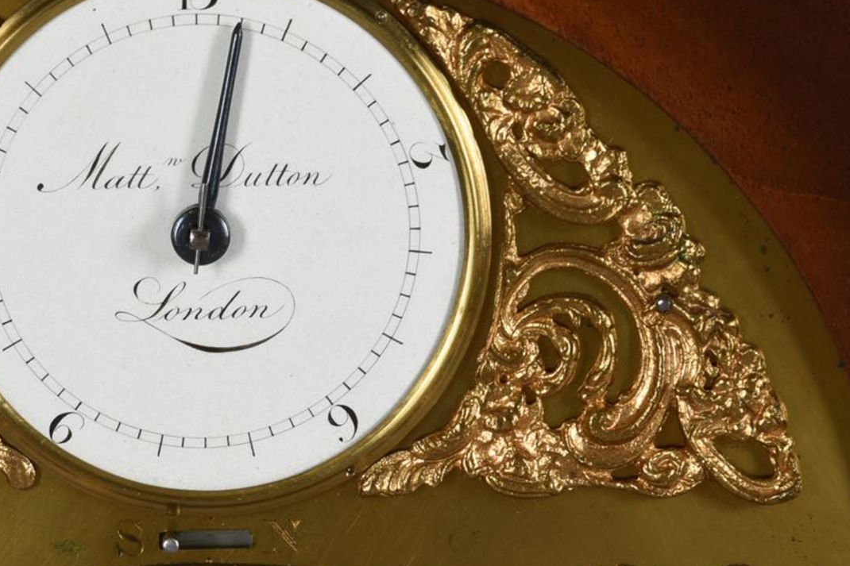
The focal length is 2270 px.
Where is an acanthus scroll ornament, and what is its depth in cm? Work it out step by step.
Pixel: (585, 325)
Endpoints: (453, 9), (658, 494)
Apparent size = sqrt((658 - 453)**2 + (494 - 9)**2) = 527 px
True size ~ 9.6 cm
Distance from the camera = focal length * true size / apparent size = 2270 * 9.6 / 527 = 41.4 cm
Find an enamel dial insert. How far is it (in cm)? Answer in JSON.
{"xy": [279, 217], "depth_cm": 41.3}
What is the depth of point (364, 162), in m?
0.412
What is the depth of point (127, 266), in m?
0.412
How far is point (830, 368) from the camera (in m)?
0.415
